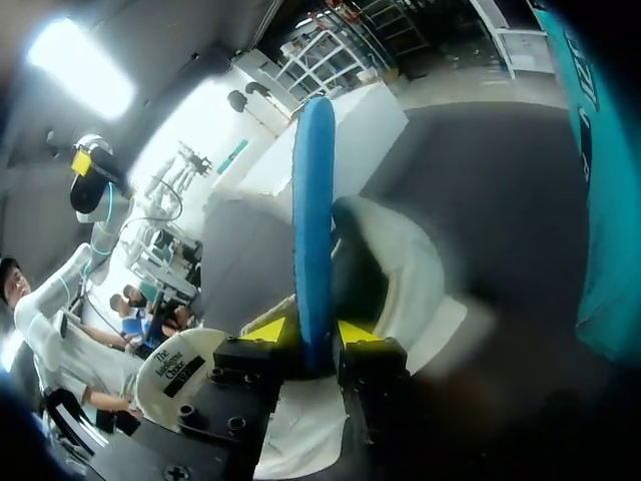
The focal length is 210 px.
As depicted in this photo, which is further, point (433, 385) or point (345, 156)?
point (345, 156)

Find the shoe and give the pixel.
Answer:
(401, 272)

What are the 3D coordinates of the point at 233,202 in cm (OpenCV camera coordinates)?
(-41.5, -20.1, 103.1)

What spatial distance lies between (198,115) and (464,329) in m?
4.864

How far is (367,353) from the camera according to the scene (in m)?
0.077

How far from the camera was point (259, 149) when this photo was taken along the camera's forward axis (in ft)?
3.099

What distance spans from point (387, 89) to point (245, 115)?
4519mm

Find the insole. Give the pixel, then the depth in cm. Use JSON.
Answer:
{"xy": [312, 210], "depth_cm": 9.1}

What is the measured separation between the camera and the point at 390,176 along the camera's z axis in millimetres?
285

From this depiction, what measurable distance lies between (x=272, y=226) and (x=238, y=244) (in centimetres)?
17.2

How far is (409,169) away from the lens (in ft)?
0.862

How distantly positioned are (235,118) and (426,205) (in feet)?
15.308

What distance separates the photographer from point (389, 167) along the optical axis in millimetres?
297

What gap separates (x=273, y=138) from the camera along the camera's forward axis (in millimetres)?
4205

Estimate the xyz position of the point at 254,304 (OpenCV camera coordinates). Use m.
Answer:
(-0.103, 0.108, 0.347)

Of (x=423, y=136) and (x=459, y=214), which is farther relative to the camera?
(x=423, y=136)

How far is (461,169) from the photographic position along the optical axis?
19.8cm

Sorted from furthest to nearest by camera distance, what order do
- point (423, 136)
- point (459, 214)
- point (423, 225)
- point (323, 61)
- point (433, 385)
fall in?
point (323, 61), point (423, 136), point (423, 225), point (459, 214), point (433, 385)

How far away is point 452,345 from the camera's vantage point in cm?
12.2
